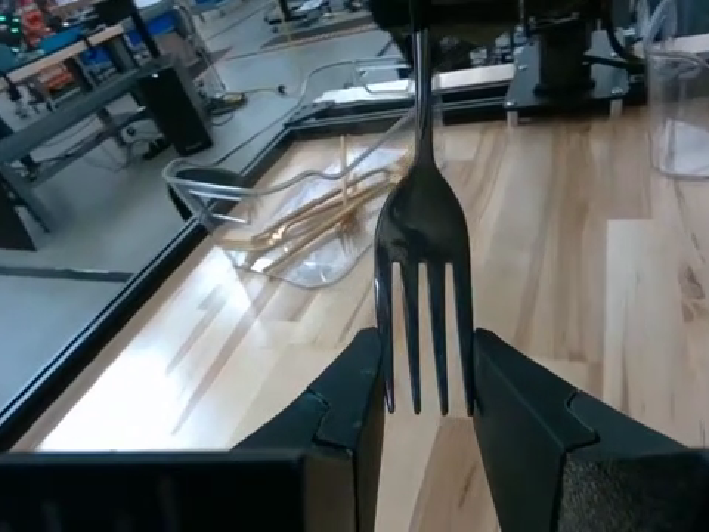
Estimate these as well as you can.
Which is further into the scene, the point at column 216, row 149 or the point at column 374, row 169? The point at column 216, row 149
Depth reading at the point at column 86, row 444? 0.357 m
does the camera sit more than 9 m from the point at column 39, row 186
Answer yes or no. No
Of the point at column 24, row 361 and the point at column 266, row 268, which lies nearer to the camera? The point at column 266, row 268
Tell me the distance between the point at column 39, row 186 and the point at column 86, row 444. 4.206 m
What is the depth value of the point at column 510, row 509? 0.077 m
